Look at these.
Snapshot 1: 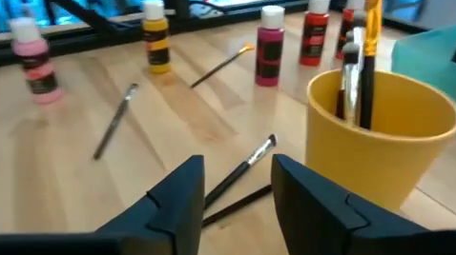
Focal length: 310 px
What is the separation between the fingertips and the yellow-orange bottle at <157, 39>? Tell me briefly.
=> My estimate: 34.8 cm.
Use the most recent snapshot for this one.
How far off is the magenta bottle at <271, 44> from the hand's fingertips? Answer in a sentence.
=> It's 30.0 cm.
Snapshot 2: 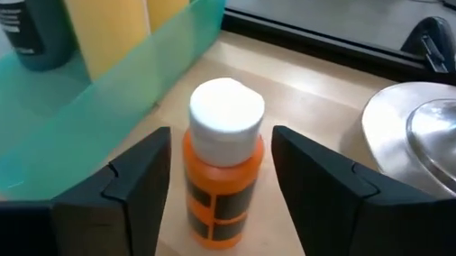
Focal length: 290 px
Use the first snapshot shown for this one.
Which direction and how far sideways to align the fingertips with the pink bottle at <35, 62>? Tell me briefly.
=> For the pink bottle at <35, 62>: 21.7 cm left.
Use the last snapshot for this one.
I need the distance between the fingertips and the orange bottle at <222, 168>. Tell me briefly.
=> 1.1 cm, roughly.
